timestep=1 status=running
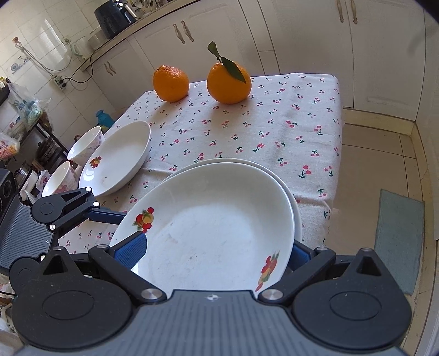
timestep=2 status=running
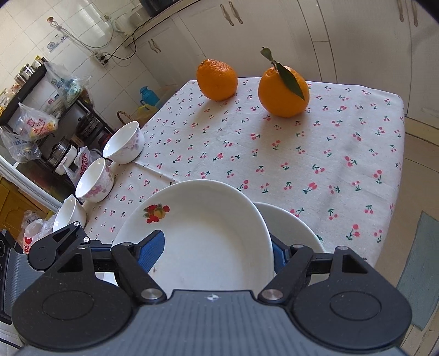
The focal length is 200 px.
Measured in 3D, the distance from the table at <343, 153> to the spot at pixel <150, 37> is 167 centimetres.
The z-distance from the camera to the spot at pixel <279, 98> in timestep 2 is 26 centimetres.
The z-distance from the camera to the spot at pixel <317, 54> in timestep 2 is 70 centimetres.
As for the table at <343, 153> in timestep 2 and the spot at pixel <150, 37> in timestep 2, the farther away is the spot at pixel <150, 37> in timestep 2.
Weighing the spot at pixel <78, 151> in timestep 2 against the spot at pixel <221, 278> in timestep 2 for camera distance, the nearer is the spot at pixel <221, 278> in timestep 2.
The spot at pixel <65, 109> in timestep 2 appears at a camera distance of 111 centimetres.
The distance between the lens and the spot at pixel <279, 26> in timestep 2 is 69 centimetres.
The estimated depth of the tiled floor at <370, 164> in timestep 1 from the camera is 72 centimetres.
